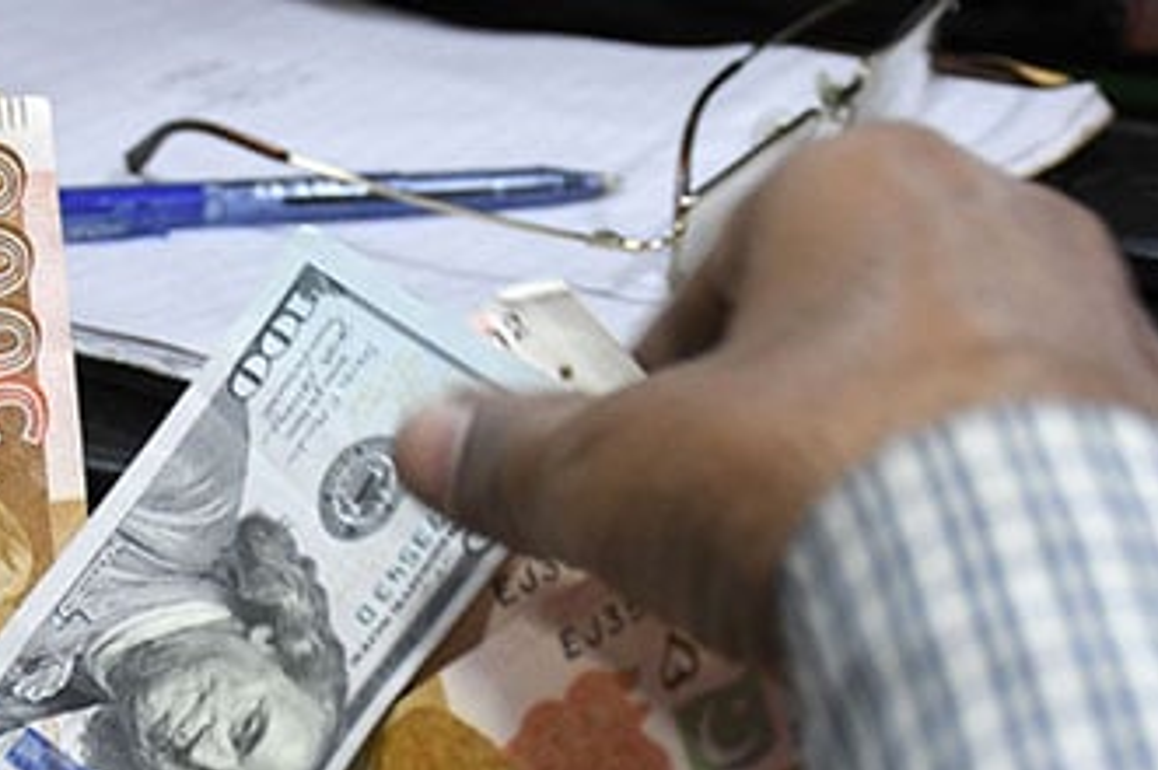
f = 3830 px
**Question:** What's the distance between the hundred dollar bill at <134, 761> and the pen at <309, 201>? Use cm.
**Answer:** ~13.4cm

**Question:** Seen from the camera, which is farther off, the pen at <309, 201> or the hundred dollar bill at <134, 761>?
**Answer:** the pen

